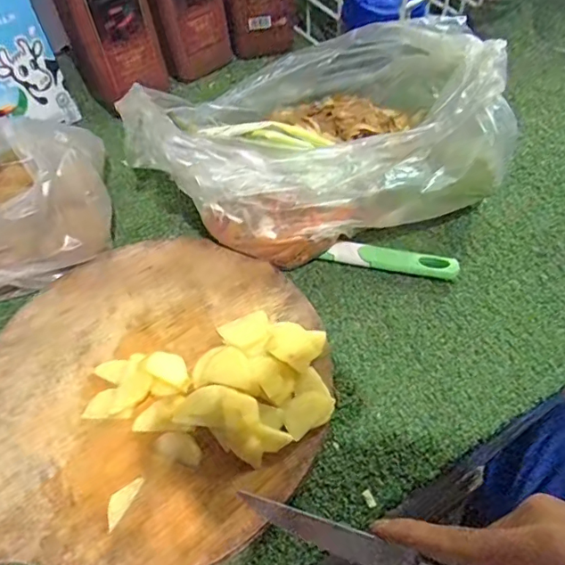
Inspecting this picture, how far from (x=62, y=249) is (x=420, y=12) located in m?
0.400

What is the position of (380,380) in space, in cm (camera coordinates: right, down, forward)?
(6.8, 6.7, 35.2)

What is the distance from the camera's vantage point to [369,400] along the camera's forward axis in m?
0.344

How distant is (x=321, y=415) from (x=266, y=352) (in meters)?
0.052

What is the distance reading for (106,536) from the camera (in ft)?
0.945

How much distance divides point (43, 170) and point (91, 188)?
0.043 metres

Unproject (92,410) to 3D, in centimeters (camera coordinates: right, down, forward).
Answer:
(-12.3, 8.2, 32.9)

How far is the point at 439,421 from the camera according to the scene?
0.334 metres

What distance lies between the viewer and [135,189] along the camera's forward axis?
1.545ft

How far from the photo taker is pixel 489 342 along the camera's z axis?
1.199 ft

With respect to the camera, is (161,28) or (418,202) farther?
(161,28)

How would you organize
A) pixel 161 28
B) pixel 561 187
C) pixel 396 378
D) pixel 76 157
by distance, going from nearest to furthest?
1. pixel 396 378
2. pixel 76 157
3. pixel 561 187
4. pixel 161 28

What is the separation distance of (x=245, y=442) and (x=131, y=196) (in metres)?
0.265

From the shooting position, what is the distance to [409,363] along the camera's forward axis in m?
0.358

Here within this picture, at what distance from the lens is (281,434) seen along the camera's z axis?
0.308 metres

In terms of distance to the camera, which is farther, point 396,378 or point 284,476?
point 396,378

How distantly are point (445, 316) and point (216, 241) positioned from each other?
7.24 inches

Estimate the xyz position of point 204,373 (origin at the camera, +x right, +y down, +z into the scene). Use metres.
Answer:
(-0.051, 0.059, 0.331)

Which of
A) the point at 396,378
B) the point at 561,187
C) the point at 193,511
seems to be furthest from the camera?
the point at 561,187

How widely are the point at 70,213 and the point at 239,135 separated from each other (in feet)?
0.465

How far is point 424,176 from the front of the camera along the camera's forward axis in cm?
37.9

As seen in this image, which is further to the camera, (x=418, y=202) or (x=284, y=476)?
(x=418, y=202)

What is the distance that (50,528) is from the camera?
293mm
